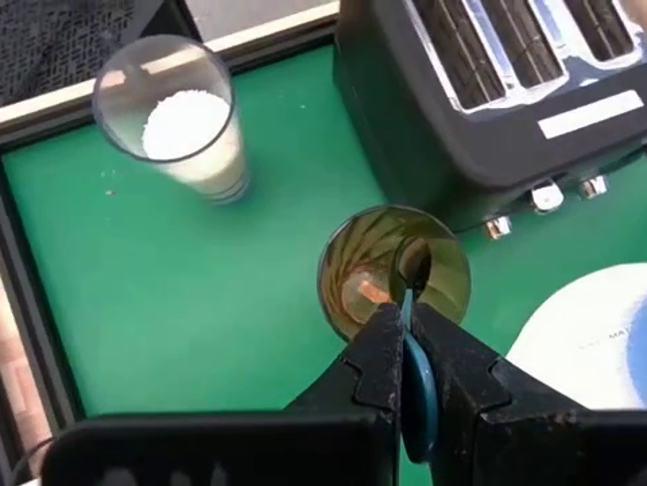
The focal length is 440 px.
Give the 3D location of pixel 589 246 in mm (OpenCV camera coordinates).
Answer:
(266, 3, 411)

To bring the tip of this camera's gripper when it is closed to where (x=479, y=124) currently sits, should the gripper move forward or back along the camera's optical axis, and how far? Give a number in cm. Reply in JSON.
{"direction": "forward", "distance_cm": 15.1}

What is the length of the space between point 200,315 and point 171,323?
0.081 feet

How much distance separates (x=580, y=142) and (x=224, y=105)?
0.234 metres

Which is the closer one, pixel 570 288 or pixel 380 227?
pixel 380 227

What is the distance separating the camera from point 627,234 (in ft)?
1.357

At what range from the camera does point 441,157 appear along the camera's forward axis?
26.4 cm

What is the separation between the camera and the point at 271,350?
1.288 ft

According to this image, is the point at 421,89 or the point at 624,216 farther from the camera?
the point at 624,216

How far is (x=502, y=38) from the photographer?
282 mm

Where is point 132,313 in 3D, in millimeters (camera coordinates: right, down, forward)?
(-164, 61, 394)

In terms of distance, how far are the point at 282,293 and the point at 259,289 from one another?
2.1 cm

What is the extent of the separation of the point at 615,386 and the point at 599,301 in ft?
0.266

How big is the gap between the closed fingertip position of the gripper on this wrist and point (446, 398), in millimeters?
39

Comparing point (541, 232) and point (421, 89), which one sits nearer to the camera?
point (421, 89)

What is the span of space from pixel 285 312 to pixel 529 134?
24.9 cm

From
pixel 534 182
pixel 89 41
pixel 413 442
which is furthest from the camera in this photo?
pixel 89 41

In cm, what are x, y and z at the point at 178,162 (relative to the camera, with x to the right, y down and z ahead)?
(-8.6, -4.8, 27.2)

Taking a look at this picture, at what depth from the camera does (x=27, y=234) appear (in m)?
0.395

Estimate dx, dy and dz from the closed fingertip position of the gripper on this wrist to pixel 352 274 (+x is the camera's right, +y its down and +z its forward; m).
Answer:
(-0.003, -0.001, 0.150)

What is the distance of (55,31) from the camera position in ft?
2.004

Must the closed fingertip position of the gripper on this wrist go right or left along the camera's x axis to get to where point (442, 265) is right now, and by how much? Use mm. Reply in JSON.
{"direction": "right", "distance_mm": 53}

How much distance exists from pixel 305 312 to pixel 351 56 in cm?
22.1

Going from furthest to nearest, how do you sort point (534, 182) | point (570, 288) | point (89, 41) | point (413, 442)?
point (89, 41) → point (570, 288) → point (534, 182) → point (413, 442)

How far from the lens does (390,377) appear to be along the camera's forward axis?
0.220ft

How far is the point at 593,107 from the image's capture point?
0.862 feet

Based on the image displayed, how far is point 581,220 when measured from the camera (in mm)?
416
